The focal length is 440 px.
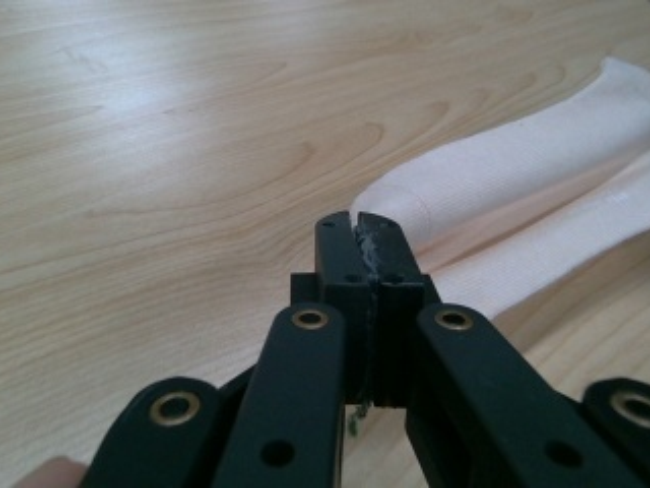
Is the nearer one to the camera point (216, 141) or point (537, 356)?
point (537, 356)

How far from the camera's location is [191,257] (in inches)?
6.07

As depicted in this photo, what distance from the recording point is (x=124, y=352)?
130 millimetres

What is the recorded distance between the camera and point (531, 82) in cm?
28.1

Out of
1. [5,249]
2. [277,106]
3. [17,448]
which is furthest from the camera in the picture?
[277,106]

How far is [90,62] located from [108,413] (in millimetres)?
168

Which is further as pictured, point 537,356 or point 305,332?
point 537,356

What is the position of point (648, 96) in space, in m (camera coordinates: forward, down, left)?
(0.187, -0.062, -0.135)

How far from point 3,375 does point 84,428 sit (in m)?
0.03

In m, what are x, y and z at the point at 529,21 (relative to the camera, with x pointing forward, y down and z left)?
(0.339, -0.170, -0.155)

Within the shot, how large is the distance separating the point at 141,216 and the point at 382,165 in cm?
10.7

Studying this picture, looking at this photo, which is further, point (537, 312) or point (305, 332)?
point (537, 312)

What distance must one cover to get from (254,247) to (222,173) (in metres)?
0.04

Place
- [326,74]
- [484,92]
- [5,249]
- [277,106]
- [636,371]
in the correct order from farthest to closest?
[484,92]
[326,74]
[277,106]
[636,371]
[5,249]

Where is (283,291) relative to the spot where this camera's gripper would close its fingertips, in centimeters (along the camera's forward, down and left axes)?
(4.0, 0.9, 2.1)

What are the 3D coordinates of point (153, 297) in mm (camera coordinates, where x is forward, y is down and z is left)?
(142, 18, 56)

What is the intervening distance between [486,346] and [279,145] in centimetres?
15.0

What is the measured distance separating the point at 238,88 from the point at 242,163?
5.3cm

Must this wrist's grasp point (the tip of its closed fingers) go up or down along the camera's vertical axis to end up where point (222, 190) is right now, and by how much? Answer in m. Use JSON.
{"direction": "up", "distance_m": 0.029}

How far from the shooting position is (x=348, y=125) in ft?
0.71

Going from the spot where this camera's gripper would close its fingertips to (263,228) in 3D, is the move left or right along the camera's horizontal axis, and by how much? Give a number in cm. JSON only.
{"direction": "left", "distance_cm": 3.0}

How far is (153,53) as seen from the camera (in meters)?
0.22

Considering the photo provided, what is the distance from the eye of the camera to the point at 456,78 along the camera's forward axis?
265 mm

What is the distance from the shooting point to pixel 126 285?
14.3 cm

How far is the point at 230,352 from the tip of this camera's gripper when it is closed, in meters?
0.05

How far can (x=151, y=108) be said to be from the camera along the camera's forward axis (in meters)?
0.20

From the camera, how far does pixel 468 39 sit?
11.79 inches
